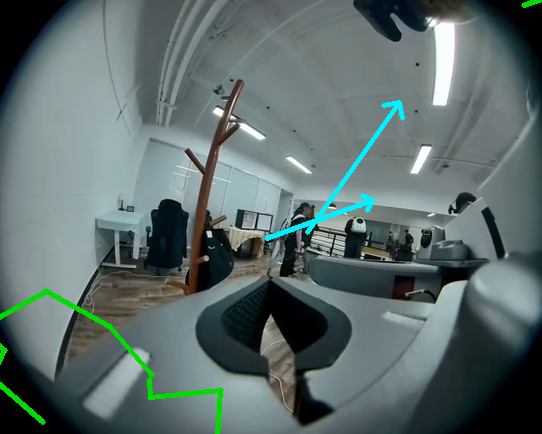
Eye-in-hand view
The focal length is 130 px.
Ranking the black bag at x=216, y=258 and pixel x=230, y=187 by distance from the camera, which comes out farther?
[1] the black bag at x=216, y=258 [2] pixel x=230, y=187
2
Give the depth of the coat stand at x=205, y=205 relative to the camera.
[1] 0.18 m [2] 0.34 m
2
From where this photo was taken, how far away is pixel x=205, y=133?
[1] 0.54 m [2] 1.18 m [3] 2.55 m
3
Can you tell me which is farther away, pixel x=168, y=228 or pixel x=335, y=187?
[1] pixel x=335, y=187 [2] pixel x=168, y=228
1
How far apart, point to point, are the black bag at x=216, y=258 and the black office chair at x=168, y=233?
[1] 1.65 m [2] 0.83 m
1
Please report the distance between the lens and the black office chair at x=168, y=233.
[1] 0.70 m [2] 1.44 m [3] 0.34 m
2
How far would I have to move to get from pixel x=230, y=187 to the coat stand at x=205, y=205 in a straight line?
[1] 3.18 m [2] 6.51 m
1
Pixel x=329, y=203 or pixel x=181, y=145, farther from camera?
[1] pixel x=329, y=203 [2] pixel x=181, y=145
1
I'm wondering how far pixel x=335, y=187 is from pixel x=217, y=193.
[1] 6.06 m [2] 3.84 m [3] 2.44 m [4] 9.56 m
2
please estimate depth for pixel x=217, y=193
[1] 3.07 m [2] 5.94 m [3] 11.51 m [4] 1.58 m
1
